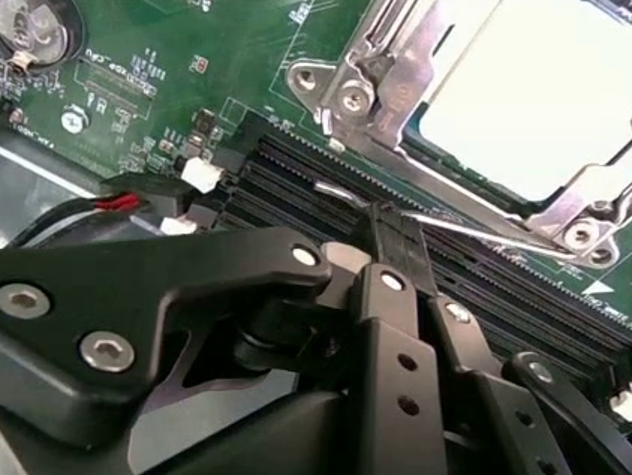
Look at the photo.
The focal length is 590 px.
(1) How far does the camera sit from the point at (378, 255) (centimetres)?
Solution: about 13.4 centimetres
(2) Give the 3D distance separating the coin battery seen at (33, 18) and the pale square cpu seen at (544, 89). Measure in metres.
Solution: about 0.123 metres
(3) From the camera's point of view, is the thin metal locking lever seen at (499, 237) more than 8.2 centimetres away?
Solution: yes
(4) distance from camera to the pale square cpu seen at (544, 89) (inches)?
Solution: about 5.2 inches
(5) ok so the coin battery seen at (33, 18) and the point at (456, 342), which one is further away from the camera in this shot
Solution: the coin battery seen at (33, 18)
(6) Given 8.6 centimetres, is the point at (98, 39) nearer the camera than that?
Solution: no
